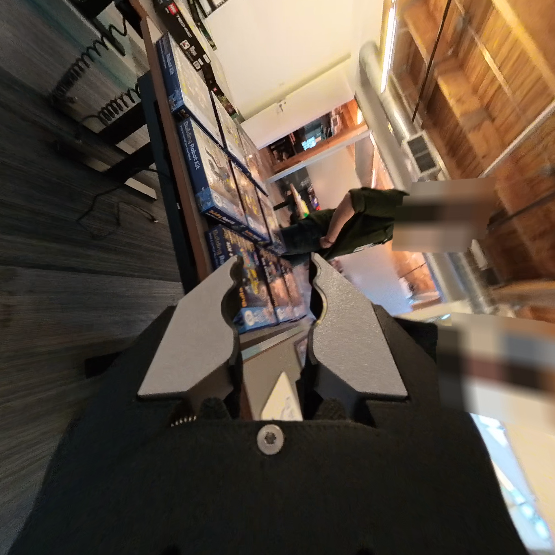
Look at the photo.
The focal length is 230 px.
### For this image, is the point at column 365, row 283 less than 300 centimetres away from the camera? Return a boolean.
false

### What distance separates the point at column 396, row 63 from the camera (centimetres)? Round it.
457 centimetres

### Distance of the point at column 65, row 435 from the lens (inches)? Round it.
31 inches

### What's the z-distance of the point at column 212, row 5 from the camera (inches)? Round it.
104 inches

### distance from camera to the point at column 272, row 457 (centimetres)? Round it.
5 centimetres

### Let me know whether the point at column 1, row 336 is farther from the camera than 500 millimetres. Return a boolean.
true

